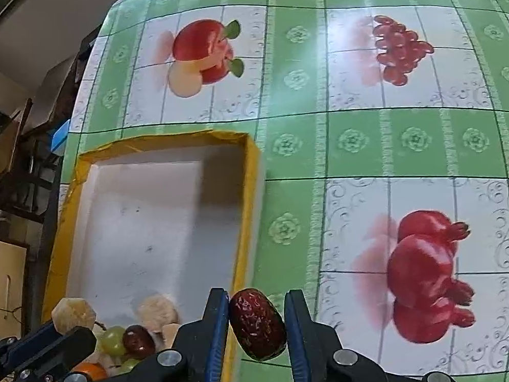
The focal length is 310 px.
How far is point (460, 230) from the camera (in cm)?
18.0
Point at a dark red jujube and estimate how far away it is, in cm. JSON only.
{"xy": [257, 330], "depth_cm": 10.7}
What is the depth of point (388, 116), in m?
0.22
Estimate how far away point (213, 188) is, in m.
0.25
